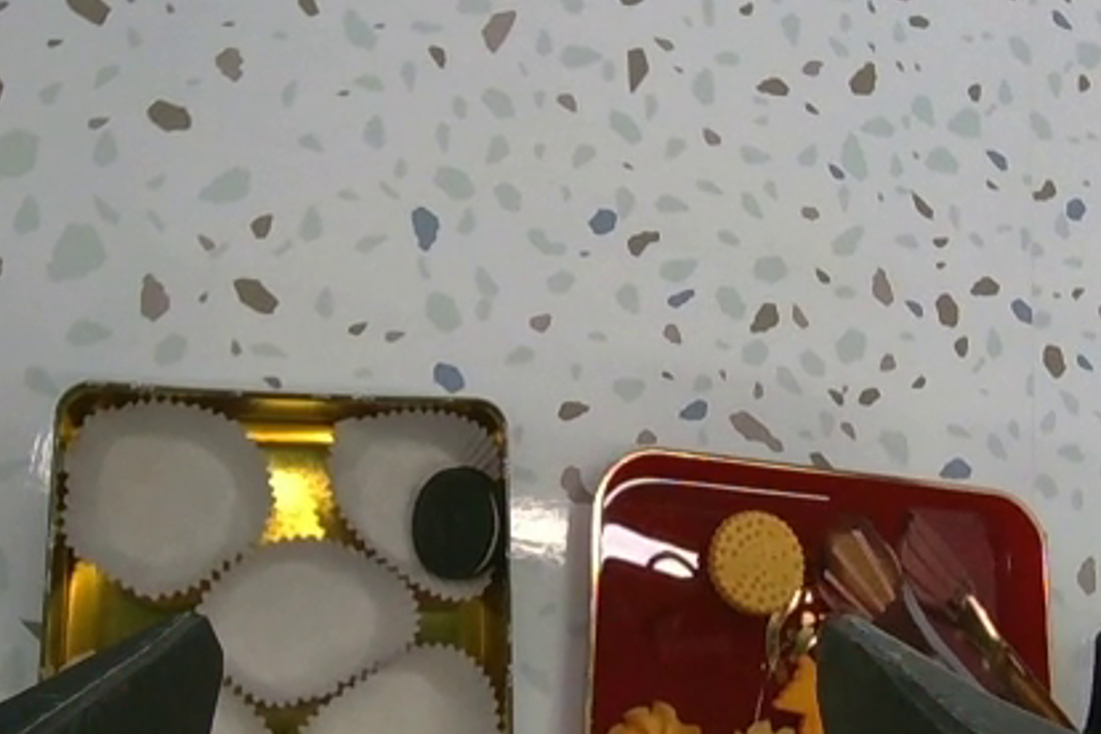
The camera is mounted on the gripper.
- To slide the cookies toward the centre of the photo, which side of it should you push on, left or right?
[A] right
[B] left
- A
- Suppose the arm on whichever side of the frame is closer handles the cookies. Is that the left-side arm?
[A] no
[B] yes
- A
